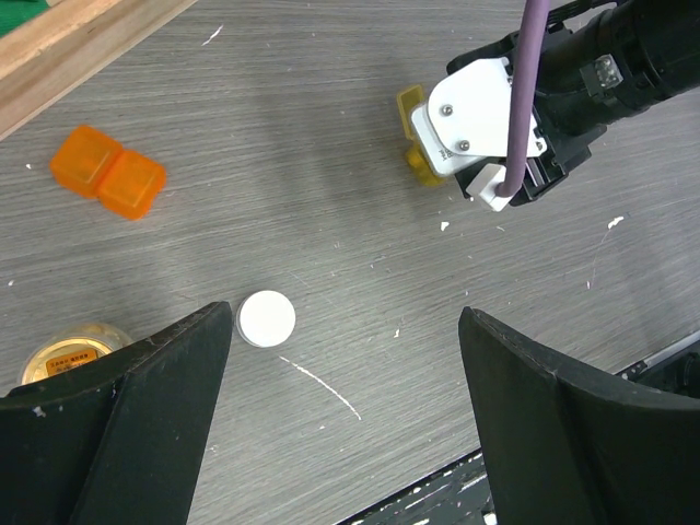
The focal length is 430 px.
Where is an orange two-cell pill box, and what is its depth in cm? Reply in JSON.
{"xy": [91, 164], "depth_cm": 25.6}
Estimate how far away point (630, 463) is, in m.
0.060
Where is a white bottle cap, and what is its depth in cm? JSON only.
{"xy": [266, 317], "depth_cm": 29.5}
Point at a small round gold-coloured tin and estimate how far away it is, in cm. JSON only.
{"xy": [79, 345], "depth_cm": 17.6}
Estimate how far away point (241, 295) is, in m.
0.302
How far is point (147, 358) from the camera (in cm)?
9.3
